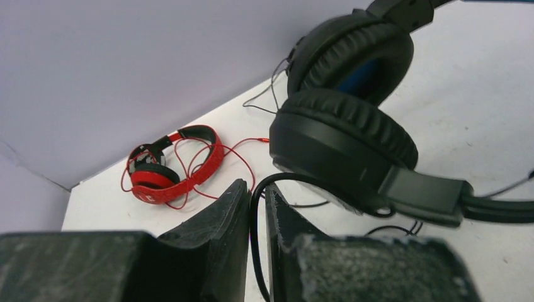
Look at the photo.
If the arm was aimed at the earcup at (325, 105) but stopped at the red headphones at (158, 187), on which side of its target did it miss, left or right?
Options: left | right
left
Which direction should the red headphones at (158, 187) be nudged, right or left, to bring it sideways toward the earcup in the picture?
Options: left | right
right
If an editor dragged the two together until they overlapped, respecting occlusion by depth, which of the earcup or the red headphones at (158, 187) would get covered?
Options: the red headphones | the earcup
the red headphones
